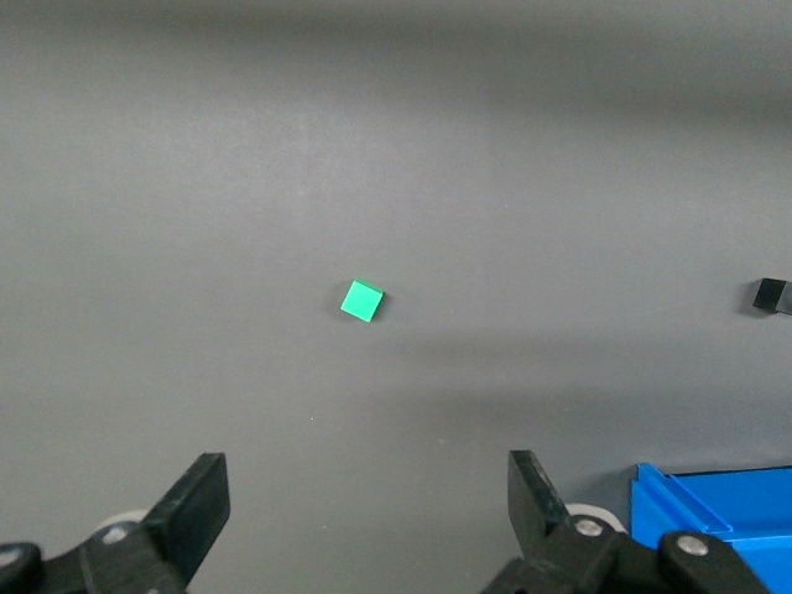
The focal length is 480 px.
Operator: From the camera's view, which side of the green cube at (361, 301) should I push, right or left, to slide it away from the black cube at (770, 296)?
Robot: right
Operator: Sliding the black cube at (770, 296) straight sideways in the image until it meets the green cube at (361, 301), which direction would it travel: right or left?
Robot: left
